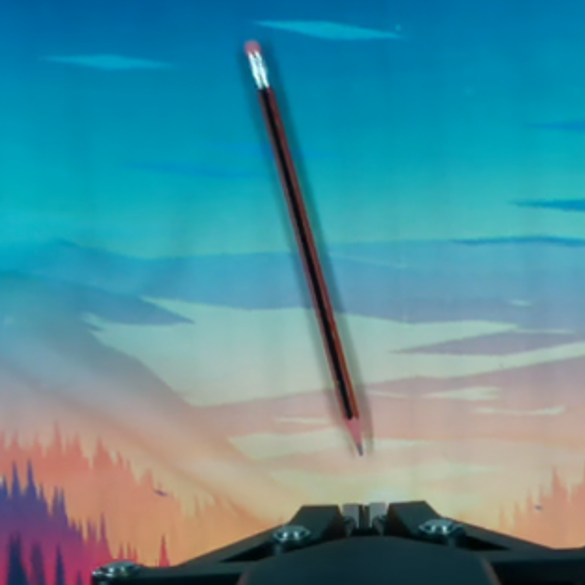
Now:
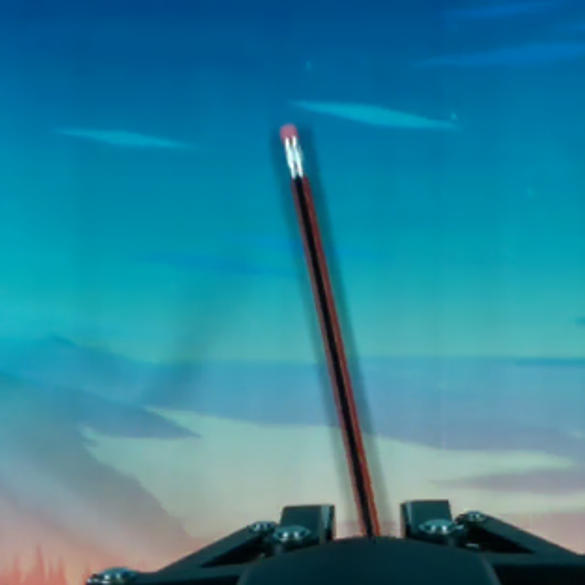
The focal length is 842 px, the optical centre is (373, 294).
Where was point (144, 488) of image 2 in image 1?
[145, 368]
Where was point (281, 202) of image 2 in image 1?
[249, 112]
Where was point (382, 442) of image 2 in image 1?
[351, 319]
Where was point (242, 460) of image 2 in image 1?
[229, 340]
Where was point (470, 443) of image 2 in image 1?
[427, 315]
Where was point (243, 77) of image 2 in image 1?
[212, 1]
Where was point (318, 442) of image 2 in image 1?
[296, 322]
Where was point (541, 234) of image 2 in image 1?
[481, 128]
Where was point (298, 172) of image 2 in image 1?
[263, 83]
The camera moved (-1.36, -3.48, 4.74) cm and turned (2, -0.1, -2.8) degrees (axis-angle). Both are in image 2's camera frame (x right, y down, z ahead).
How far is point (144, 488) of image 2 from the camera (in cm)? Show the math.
Same point in image 1: (145, 368)
Lens distortion: small
Without the rotation = (145, 368) rotated by (-2, 0.1, 2.8) degrees = (142, 386)
Disparity in y = 386 - 488 = -102 px
Pixels from centre = 386 - 294 = 92 px
Depth = (focal length * move down - pixels from centre * move ahead) / disparity = (842 * (-3.48) - 92 * 4.74) / (-102) = (-2930.16 - 436.08) / (-102) = -3366.24 / (-102) = 33.0 cm
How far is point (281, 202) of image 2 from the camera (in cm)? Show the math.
Same point in image 1: (249, 112)
Lens distortion: small
Without the rotation = (249, 112) rotated by (-2, 0.1, 2.8) degrees = (260, 137)
Disparity in y = 137 - 202 = -65 px
Pixels from centre = 137 - 294 = -157 px
Depth = (focal length * move down - pixels from centre * move ahead) / disparity = (842 * (-3.48) - (-157) * 4.74) / (-65) = (-2930.16 - (-744.18)) / (-65) = -2185.98 / (-65) = 33.6 cm
